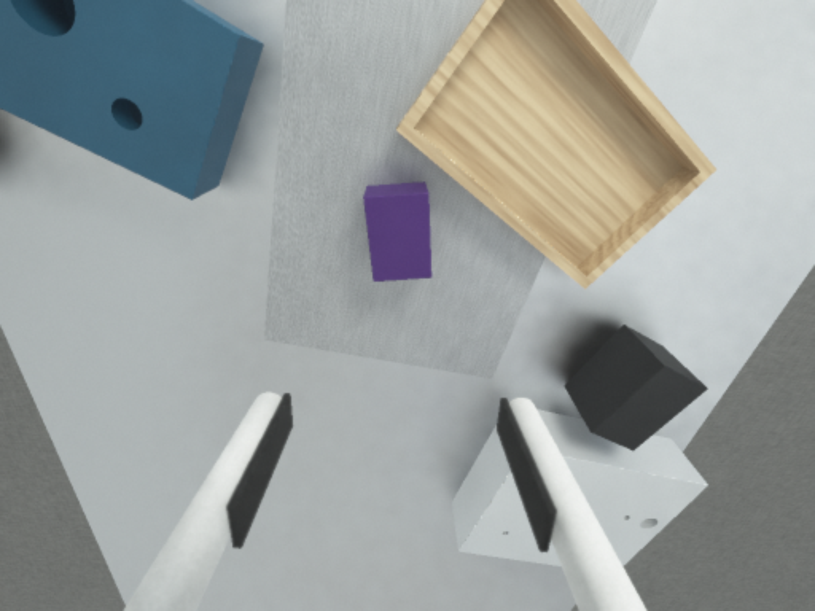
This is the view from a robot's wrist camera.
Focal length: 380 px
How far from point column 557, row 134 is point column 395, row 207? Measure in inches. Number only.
5

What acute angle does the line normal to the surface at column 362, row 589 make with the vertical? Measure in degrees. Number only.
0

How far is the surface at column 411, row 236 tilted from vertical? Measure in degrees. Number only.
90

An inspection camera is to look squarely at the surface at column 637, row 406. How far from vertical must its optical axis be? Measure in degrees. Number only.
0

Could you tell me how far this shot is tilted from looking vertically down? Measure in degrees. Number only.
29

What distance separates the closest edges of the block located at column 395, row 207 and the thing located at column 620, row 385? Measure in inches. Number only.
7

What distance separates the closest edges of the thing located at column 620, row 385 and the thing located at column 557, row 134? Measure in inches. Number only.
3

